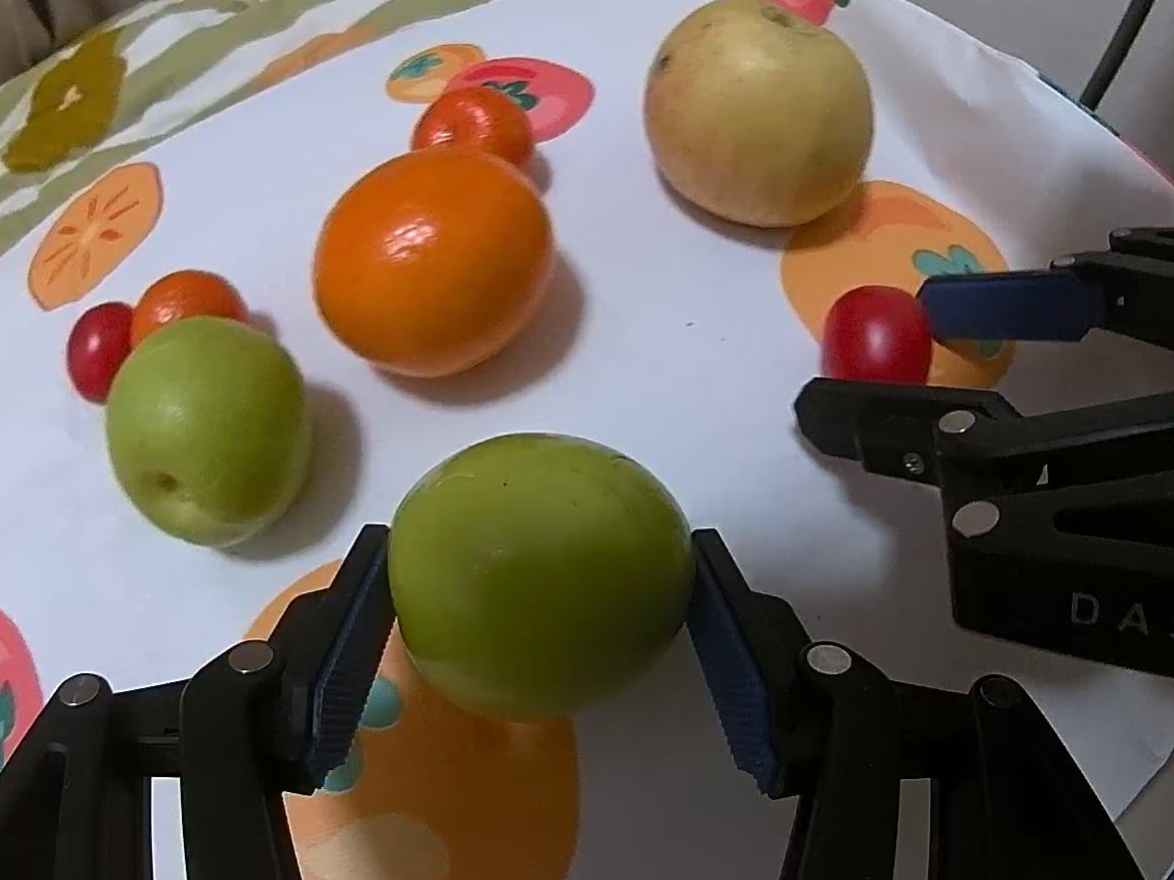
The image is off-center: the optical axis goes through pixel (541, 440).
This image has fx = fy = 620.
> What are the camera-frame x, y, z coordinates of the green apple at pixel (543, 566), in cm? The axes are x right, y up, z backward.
(0.0, -2.6, -8.5)
